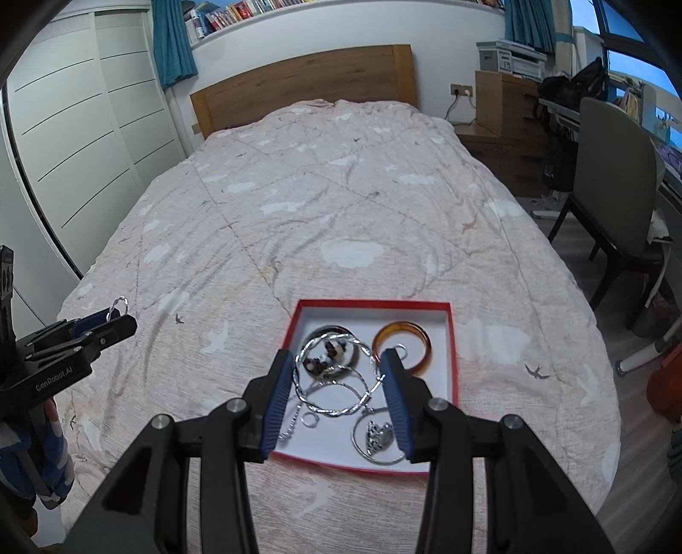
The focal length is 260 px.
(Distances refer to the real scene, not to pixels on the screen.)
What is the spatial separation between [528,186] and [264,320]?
72.28 inches

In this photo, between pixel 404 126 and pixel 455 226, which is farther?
pixel 404 126

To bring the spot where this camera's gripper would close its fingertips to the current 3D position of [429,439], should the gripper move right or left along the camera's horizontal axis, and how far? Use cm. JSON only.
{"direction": "right", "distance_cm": 2.7}

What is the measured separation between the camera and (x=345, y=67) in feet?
4.006

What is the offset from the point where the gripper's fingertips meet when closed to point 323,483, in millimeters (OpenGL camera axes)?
(-16, -167, -87)

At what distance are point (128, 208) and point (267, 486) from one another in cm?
169.5

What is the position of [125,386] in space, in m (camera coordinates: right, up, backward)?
(-0.381, -0.178, -0.329)

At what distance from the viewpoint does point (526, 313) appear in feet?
0.959

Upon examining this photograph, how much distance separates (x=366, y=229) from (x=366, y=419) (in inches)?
13.54

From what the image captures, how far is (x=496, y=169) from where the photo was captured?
131.1 cm

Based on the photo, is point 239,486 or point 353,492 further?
point 353,492

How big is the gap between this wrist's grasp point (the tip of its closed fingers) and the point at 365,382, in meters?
0.189

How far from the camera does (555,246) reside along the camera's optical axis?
1.039m

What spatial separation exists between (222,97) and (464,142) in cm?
165.4

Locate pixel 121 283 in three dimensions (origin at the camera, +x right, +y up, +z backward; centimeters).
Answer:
(-59.0, 1.0, -53.4)

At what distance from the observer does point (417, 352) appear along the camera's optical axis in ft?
1.018

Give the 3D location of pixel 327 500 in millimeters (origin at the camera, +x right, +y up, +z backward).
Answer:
(-10, -217, -201)

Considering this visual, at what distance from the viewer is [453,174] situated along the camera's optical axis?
602mm

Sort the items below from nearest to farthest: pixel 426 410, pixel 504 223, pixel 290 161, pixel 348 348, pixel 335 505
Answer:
pixel 426 410, pixel 335 505, pixel 348 348, pixel 504 223, pixel 290 161

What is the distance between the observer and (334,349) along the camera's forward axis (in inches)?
12.86

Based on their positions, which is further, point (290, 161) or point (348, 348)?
point (290, 161)

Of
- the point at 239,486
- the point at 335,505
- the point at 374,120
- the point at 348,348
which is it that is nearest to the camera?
the point at 239,486

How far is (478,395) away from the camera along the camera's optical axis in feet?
0.807

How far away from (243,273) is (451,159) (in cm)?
64.9

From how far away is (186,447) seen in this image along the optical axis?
0.062 m

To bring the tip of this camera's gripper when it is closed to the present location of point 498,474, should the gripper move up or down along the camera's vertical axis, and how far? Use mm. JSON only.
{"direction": "down", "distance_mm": 19}

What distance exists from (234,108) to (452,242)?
1.809 metres
